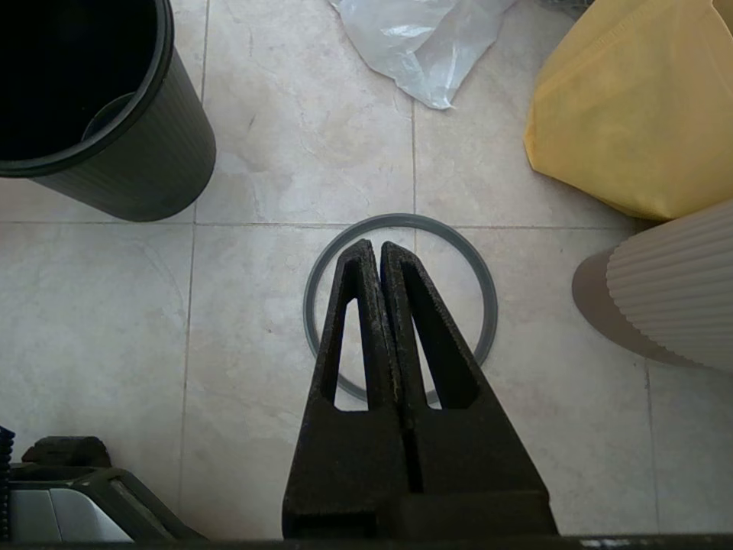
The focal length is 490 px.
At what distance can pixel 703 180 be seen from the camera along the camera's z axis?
1.654ft

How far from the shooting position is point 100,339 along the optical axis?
0.64m

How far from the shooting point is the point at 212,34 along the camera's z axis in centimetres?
70.3

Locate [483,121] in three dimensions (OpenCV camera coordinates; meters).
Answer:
(0.164, -0.218, 0.705)

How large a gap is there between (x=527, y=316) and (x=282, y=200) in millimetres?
372

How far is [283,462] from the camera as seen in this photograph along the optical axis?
2.072 feet

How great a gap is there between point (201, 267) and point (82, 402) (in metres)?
0.23

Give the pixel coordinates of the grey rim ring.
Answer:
(487, 305)

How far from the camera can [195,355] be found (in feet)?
2.11

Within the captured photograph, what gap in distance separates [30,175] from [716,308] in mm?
614

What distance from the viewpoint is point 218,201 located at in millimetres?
676

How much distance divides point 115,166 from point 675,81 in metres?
0.55

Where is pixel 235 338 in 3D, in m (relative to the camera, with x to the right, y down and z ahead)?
(-0.178, 0.085, 0.650)

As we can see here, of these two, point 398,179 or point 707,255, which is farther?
point 398,179

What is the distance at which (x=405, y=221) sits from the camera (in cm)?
68.0

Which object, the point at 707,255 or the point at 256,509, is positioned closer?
the point at 707,255

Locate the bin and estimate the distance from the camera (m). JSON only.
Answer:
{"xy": [154, 153], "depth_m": 0.503}

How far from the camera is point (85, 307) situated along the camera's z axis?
2.114 ft
